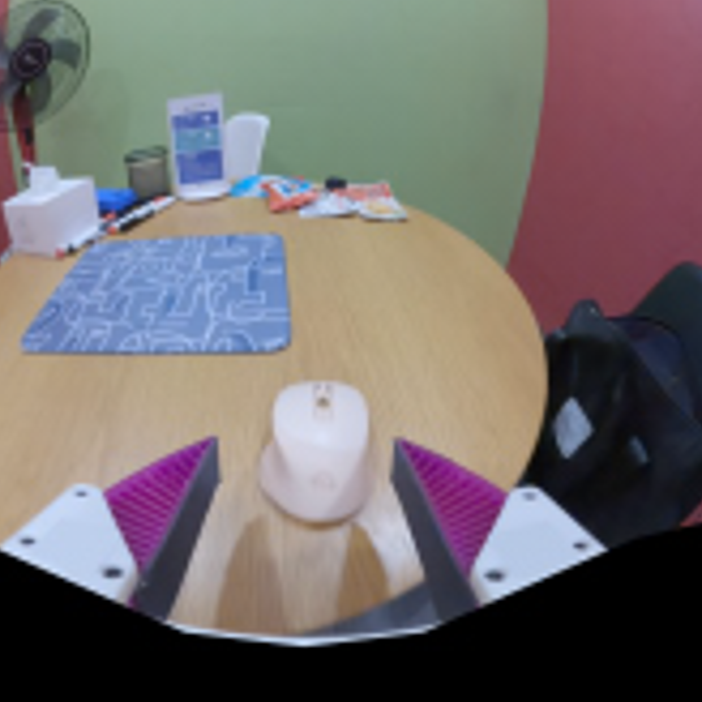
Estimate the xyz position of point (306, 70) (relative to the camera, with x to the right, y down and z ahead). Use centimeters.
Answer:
(-13.5, -101.8, 108.3)

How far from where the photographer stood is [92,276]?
392 mm

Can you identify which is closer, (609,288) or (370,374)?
(370,374)

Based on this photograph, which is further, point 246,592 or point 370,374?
point 370,374

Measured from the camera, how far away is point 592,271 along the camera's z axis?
125.0cm

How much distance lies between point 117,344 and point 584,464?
1.953ft

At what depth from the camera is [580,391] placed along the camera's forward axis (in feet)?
1.57

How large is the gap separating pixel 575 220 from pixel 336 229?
1.28 metres

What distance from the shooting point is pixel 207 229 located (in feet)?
1.70

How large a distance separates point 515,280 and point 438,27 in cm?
127.0

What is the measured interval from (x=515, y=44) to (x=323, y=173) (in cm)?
108.3

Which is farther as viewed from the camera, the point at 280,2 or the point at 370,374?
the point at 280,2

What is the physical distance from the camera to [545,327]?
160.6 cm

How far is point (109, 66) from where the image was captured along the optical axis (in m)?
0.86

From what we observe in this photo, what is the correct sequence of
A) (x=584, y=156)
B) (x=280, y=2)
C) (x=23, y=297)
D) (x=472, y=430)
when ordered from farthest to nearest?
(x=584, y=156) → (x=280, y=2) → (x=23, y=297) → (x=472, y=430)

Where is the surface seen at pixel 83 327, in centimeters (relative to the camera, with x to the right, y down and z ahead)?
(-27.9, -1.7, 32.1)

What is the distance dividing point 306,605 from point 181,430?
15.8 cm

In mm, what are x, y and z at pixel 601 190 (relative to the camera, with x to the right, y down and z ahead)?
(1003, -570, 1102)

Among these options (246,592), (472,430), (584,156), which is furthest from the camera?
(584,156)

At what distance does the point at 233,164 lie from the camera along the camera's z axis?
97.4 centimetres

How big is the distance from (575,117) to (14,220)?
1828mm

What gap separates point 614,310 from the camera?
115.6 cm

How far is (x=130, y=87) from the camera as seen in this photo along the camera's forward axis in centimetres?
95.6
